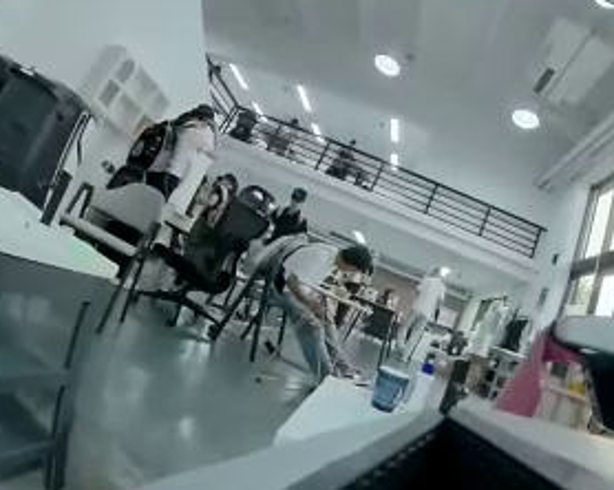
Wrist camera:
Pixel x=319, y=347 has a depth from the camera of two hundred twenty-eight centimetres.
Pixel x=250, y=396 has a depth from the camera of one hundred eighty-one centimetres.
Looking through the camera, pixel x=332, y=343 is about two hundred sixty-five centimetres away.
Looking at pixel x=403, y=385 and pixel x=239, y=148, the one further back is pixel x=239, y=148.
